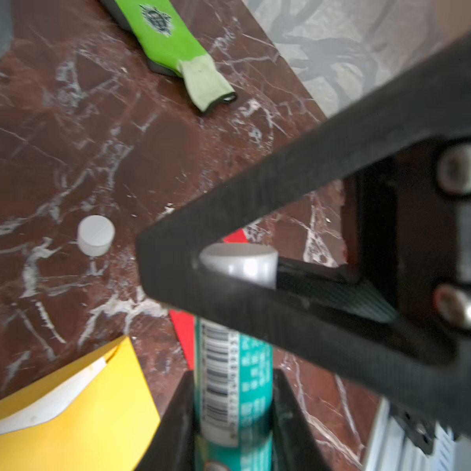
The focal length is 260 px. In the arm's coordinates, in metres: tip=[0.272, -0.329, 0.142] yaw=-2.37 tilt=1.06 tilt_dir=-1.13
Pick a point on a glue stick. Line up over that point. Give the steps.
Glue stick: pixel (232, 367)
Spot straight below the gripper: (234, 383)
Offset right in the picture ~ -0.020 m
Offset up in the picture ~ 0.003 m
Picture right, in the arm's axes = (cos(yaw), sin(yaw)) = (cos(-2.37), sin(-2.37)) = (-0.717, -0.697)
Picture up, in the arm's axes = (-sin(yaw), cos(yaw)) = (0.697, -0.717)
Move = offset right * picture right + offset up * picture up = -0.020 * (-0.717, -0.697) + 0.003 * (0.697, -0.717) = (0.016, 0.012) m
Goal = tip + move = (0.272, -0.329) + (0.016, 0.012) = (0.288, -0.317) m
Length of the move = sqrt(0.016**2 + 0.012**2) = 0.02000 m
Already lined up (within 0.02 m)? 0.02000 >= 0.02, so no
